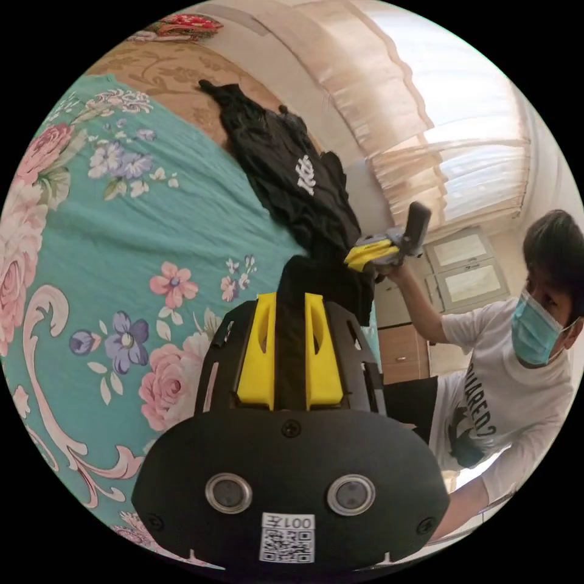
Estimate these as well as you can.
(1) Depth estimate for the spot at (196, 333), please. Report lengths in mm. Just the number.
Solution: 137
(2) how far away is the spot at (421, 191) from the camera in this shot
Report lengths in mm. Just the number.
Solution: 1162
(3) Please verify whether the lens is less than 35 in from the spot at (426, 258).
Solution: nope
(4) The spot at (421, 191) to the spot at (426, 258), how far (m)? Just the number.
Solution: 0.983
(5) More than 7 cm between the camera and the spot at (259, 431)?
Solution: nope
